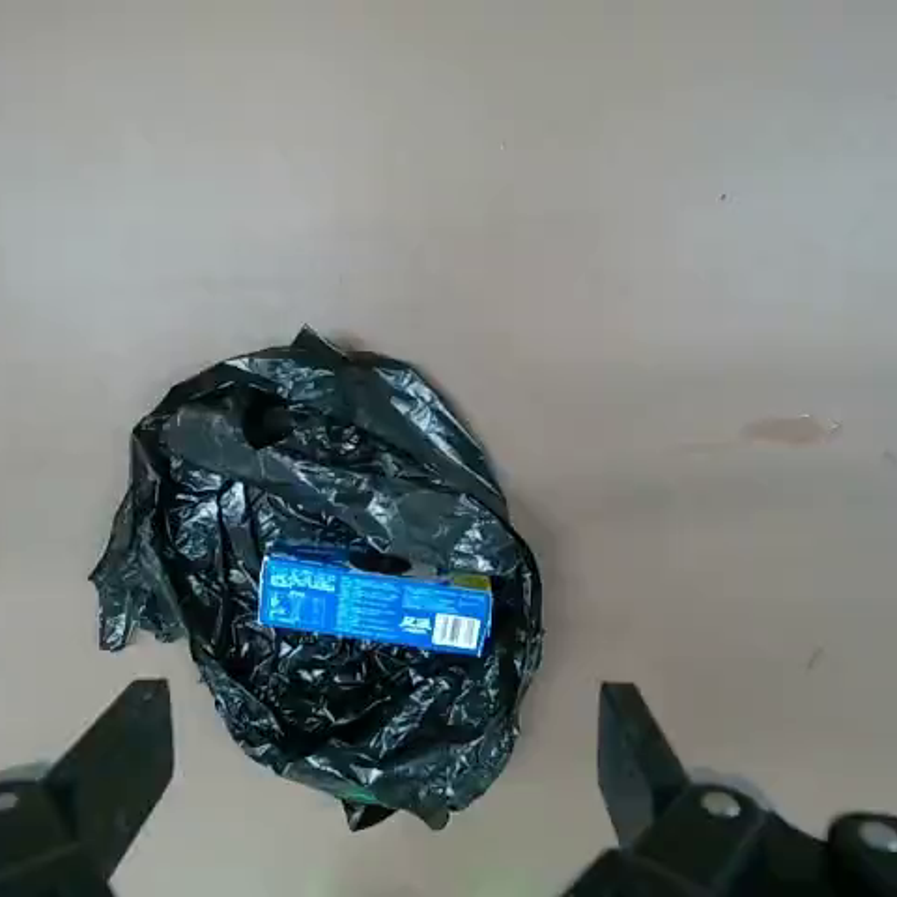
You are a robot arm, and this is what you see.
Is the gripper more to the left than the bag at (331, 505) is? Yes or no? no
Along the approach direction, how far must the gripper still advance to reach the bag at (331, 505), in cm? 35.1
